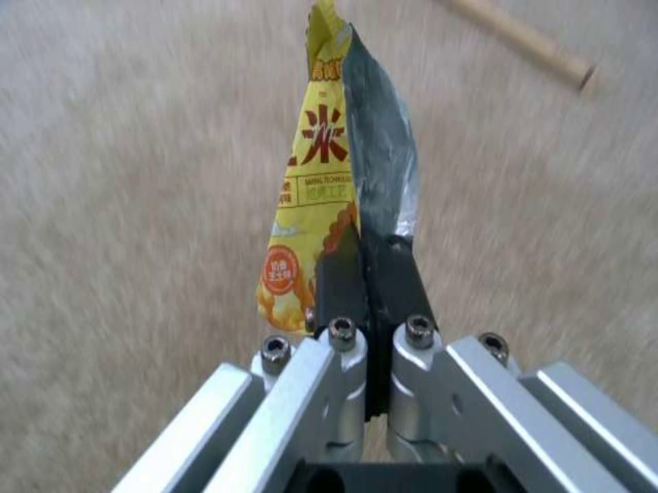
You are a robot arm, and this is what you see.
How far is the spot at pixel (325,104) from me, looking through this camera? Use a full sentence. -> From the look of it, the spot at pixel (325,104) is 12.8 cm from the camera.
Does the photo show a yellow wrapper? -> yep
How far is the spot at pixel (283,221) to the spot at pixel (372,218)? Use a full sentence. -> The segment joining the spot at pixel (283,221) and the spot at pixel (372,218) has a length of 3.7 cm.
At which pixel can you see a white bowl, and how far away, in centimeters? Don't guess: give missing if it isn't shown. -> missing
